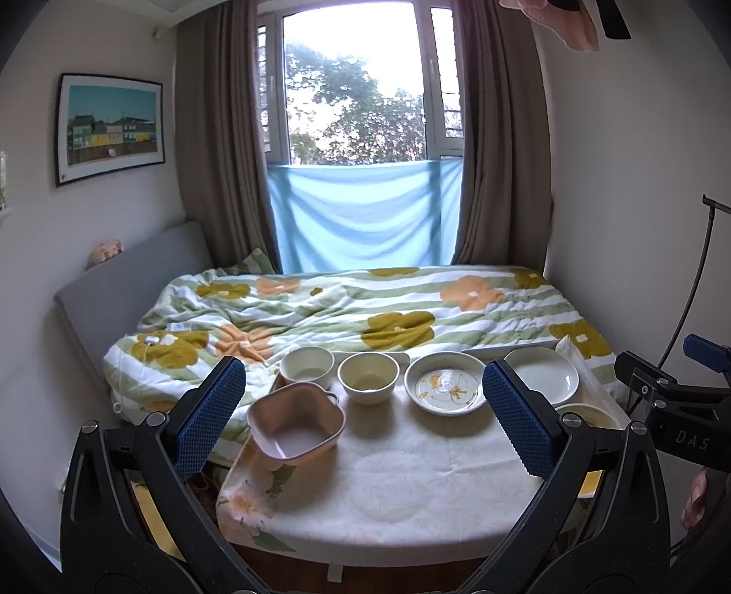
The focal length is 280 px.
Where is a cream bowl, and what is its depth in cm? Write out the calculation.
Position in the image: (368, 377)
Edge pixels: (337, 378), (397, 378)
Apparent span = 397 - 337 = 60 px
Real span ≈ 11.6 cm
Distance = focal length · real span / apparent span = 280 · 11.6 / 60 = 54.1 cm
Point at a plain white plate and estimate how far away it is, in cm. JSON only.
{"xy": [543, 375], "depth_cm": 50.5}
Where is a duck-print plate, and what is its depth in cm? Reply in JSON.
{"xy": [445, 383], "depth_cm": 53.5}
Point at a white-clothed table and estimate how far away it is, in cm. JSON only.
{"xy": [388, 485], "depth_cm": 34.0}
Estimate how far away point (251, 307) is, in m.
1.166
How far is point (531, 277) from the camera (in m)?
1.323
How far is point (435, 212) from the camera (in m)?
1.658
